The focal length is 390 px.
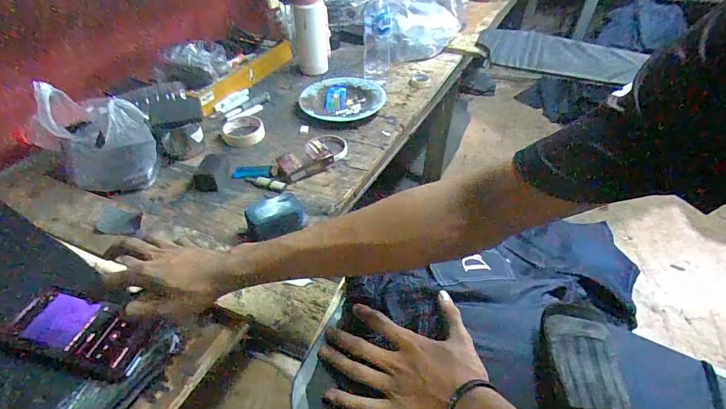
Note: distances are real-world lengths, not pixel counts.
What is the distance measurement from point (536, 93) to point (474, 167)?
774 mm

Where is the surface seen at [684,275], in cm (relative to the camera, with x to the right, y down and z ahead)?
(136.7, 30.3, 165.6)

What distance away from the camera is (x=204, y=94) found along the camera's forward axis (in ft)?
2.856

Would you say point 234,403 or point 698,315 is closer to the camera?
point 234,403

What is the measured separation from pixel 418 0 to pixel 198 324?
0.985 metres

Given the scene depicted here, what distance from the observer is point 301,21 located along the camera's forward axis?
1064 mm

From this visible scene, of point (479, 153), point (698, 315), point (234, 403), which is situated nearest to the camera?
point (234, 403)

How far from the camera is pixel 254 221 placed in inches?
22.93

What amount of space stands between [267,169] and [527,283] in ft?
1.563

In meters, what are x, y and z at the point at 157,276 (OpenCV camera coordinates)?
(-0.213, 0.075, 0.403)

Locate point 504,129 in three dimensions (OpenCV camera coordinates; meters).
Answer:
(0.899, -0.478, 2.474)

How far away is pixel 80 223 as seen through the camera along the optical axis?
1.955ft

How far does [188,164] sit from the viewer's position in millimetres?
733

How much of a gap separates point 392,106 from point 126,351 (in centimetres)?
70.2

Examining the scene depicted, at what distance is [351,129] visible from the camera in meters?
0.830

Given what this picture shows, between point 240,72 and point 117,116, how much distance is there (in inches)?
15.60

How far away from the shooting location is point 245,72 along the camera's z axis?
94.6cm

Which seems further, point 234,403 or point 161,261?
point 234,403

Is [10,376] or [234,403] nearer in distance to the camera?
[10,376]

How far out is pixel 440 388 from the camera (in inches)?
14.35

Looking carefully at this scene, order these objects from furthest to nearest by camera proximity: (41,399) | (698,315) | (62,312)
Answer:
1. (698,315)
2. (62,312)
3. (41,399)

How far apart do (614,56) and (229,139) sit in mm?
986

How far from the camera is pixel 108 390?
40.7 cm
